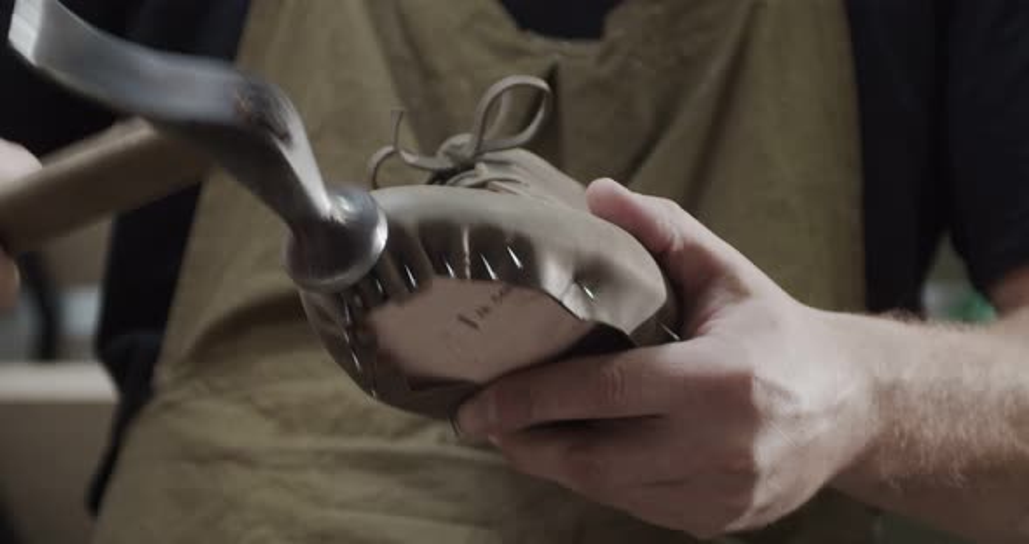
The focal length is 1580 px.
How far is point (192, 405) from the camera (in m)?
0.79
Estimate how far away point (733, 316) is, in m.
0.60
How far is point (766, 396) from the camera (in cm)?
58.5
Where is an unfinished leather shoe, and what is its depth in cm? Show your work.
Location: (487, 272)
Edge pixels: (320, 335), (616, 227)
Apparent span = √((616 - 320)² + (335 - 227)²) = 315 px
Physical span ≈ 11.0 cm
Distance = focal length × physical span / apparent span = 1580 × 11.0 / 315 = 55.2 cm
